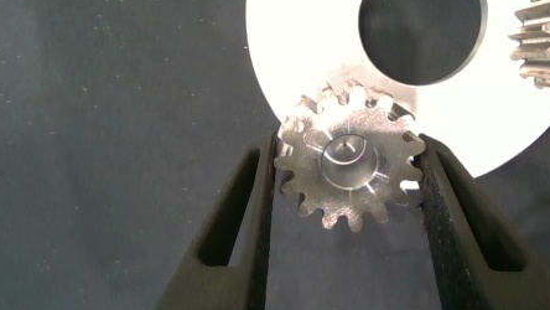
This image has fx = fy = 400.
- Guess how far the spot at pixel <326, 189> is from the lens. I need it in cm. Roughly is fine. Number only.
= 11
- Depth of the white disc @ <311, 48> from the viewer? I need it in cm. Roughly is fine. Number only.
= 16
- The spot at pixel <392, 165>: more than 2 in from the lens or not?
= yes
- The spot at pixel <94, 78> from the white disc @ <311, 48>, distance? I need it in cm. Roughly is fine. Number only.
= 9
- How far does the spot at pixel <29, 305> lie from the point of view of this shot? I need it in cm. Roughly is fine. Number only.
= 21
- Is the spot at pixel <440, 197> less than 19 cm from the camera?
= yes
